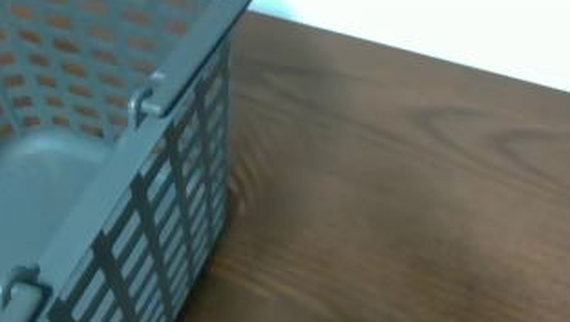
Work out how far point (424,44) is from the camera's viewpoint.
27.3 inches
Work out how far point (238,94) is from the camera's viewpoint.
26.0 inches
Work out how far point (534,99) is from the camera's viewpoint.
25.6 inches
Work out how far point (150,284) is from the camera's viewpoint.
14.3 inches
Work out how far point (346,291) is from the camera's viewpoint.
20.0 inches
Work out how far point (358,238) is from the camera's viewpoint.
21.4 inches
